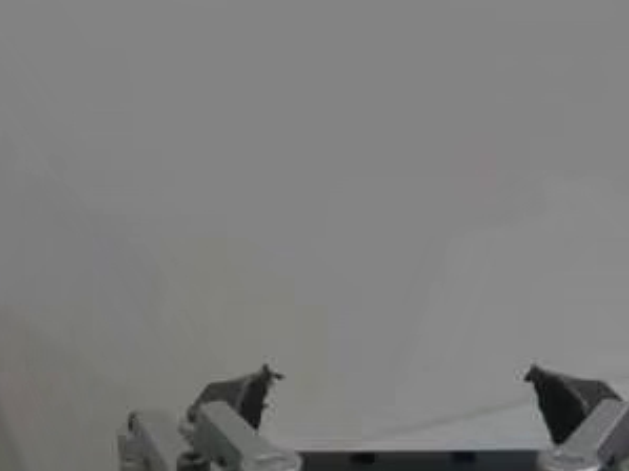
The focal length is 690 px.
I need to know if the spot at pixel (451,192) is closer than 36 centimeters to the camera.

No

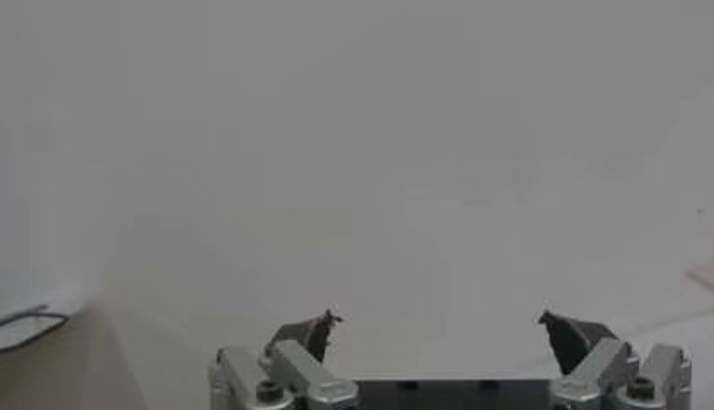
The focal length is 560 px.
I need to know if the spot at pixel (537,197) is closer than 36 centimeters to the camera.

No

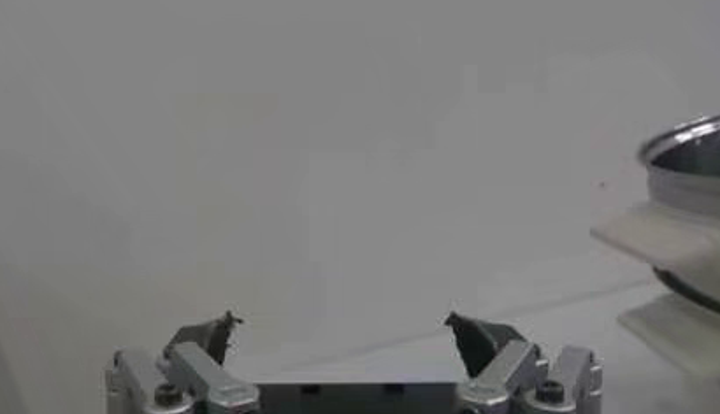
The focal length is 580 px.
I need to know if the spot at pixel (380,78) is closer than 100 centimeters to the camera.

Yes

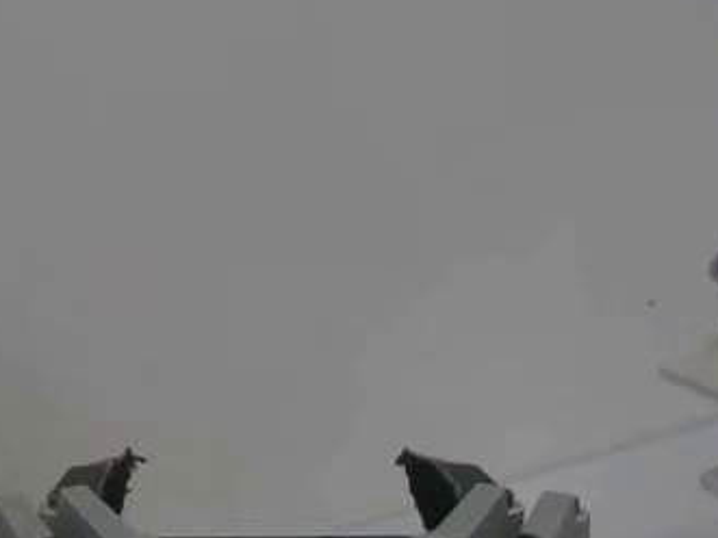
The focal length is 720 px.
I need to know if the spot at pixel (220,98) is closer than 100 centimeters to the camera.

Yes

